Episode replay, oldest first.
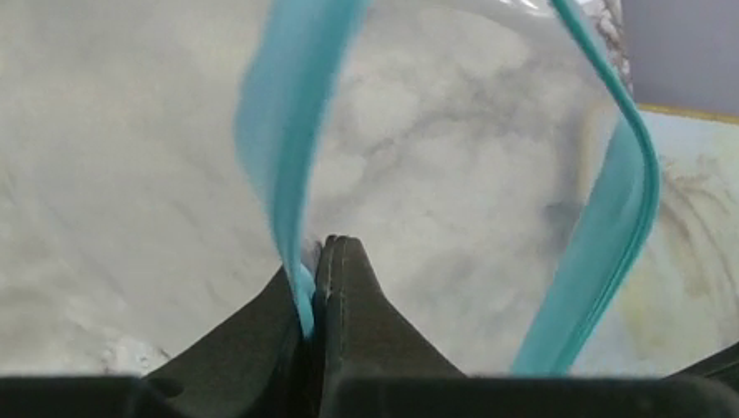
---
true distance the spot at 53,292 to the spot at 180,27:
15 cm
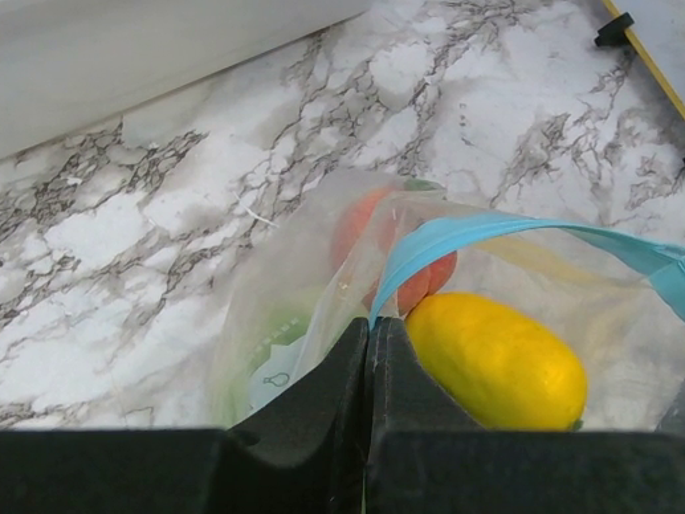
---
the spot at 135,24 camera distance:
34 cm
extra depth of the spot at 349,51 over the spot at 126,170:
8 cm
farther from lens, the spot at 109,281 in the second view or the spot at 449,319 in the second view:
the spot at 109,281 in the second view
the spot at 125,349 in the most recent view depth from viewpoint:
35 cm
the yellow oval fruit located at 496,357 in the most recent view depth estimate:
25 cm
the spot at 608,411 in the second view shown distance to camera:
38 cm
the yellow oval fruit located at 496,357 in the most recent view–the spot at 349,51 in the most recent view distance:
32 cm
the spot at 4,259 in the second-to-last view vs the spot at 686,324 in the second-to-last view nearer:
the spot at 4,259 in the second-to-last view
